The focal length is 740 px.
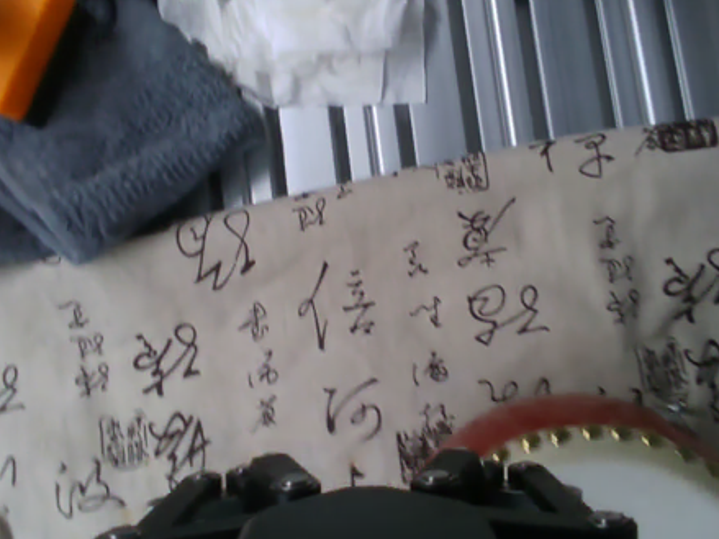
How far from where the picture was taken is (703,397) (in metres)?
0.392

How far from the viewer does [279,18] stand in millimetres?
421

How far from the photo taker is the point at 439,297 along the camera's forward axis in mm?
413

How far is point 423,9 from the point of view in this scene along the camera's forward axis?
434 mm

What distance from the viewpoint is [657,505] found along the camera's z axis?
0.940 ft

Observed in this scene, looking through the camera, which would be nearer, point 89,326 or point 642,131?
point 642,131

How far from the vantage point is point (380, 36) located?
1.367 feet

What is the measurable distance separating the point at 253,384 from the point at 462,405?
0.119m

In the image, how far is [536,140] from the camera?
0.425 metres

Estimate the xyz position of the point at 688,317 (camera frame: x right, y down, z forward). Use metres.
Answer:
(0.177, 0.026, 0.396)

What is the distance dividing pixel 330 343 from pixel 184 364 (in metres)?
0.085

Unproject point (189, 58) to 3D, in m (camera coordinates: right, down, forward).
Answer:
(-0.099, -0.123, 0.431)

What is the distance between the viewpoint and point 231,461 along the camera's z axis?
1.372 ft

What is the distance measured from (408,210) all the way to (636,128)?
0.131 metres

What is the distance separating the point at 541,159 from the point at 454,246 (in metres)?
0.067

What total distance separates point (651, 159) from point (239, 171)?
0.233 meters

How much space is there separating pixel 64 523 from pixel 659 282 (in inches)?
14.01

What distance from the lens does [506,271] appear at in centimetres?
40.7

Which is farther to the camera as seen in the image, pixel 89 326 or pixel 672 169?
pixel 89 326

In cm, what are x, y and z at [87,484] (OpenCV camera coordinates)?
(-15.3, 12.1, 42.6)
